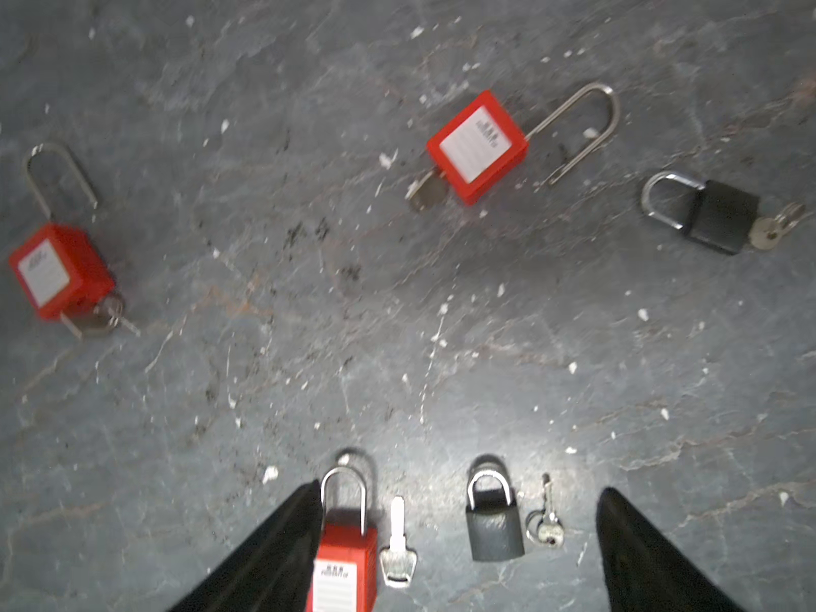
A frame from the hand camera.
The key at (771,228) is the target; the vertical direction the small black padlock at (492,511) needs to travel in the image is up.
Compared with the key, the red padlock at (343,581) sits to the left in the photo.
The horizontal direction the small black padlock at (492,511) must move in the image to reach the key is right.
In image terms, the vertical direction the key must move to reach the red padlock at (343,581) is down.
